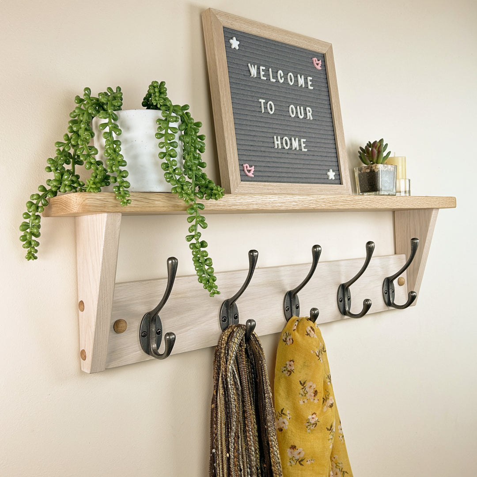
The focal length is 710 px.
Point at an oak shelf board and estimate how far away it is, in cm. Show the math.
Pixel: (234, 203)
Edge pixels: (43, 212), (455, 203)
Size in the image = sqrt((455 - 43)**2 + (212 - 203)**2) = 412 px
Physical size ~ 66.6 cm
Distance = focal length * physical size / size in the image = 710 * 66.6 / 412 = 114.8 cm
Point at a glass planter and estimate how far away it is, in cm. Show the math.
Pixel: (376, 179)
Edge pixels: (356, 179), (395, 180)
Size in the image = sqrt((395 - 356)**2 + (180 - 179)**2) = 39 px
Physical size ~ 7.8 cm
Distance = focal length * physical size / size in the image = 710 * 7.8 / 39 = 142.0 cm
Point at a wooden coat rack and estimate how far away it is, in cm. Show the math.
Pixel: (203, 306)
Edge pixels: (80, 289), (429, 244)
Size in the image = sqrt((429 - 80)**2 + (289 - 244)**2) = 352 px
Physical size ~ 59.3 cm
Distance = focal length * physical size / size in the image = 710 * 59.3 / 352 = 119.6 cm
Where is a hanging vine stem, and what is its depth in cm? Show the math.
Pixel: (186, 172)
Edge pixels: (163, 83), (215, 293)
Size in the image = sqrt((215 - 163)**2 + (293 - 83)**2) = 216 px
Physical size ~ 32.0 cm
Distance = focal length * physical size / size in the image = 710 * 32.0 / 216 = 105.2 cm
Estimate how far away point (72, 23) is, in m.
1.128
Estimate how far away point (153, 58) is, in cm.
120.4
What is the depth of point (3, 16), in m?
1.070
